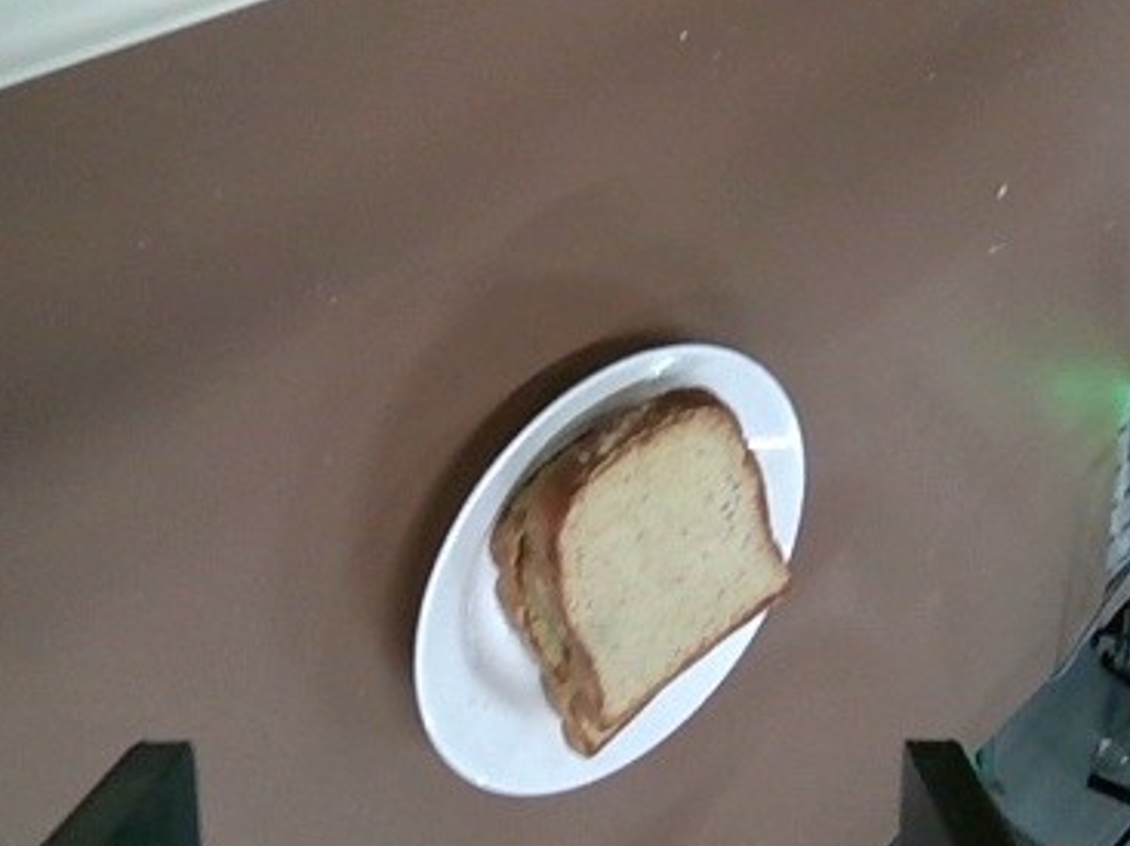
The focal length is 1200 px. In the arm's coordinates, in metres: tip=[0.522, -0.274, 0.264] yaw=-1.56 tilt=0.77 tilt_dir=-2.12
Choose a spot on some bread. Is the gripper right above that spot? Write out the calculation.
Bread: pixel (635, 555)
Going straight down, the gripper lands at: (11, 220)
Error right in the picture ≈ 0.186 m
Error up in the picture ≈ -0.184 m
Picture right, in the arm's axes = (cos(yaw), sin(yaw)) = (cos(-1.56), sin(-1.56)) = (0.011, -1.000)
Picture up, in the arm's axes = (-sin(yaw), cos(yaw)) = (1.000, 0.011)
Move = error right × picture right + error up × picture up = 0.186 × (0.011, -1.000) + (-0.184) × (1.000, 0.011) = (-0.182, -0.188) m
Target = tip + move = (0.522, -0.274) + (-0.182, -0.188) = (0.340, -0.462) m
Distance to move = √((-0.182)² + (-0.188)²) = 0.262 m
Lined up (within 0.02 m)? 0.262 ≥ 0.02, so no
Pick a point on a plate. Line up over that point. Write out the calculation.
Plate: pixel (478, 687)
Going straight down, the gripper lands at: (11, 220)
Error right in the picture ≈ 0.131 m
Error up in the picture ≈ -0.255 m
Picture right, in the arm's axes = (cos(yaw), sin(yaw)) = (cos(-1.56), sin(-1.56)) = (0.011, -1.000)
Picture up, in the arm's axes = (-sin(yaw), cos(yaw)) = (1.000, 0.011)
Move = error right × picture right + error up × picture up = 0.131 × (0.011, -1.000) + (-0.255) × (1.000, 0.011) = (-0.254, -0.134) m
Target = tip + move = (0.522, -0.274) + (-0.254, -0.134) = (0.268, -0.408) m
Distance to move = √((-0.254)² + (-0.134)²) = 0.287 m
Lined up before moving (within 0.02 m)? 0.287 ≥ 0.02, so no
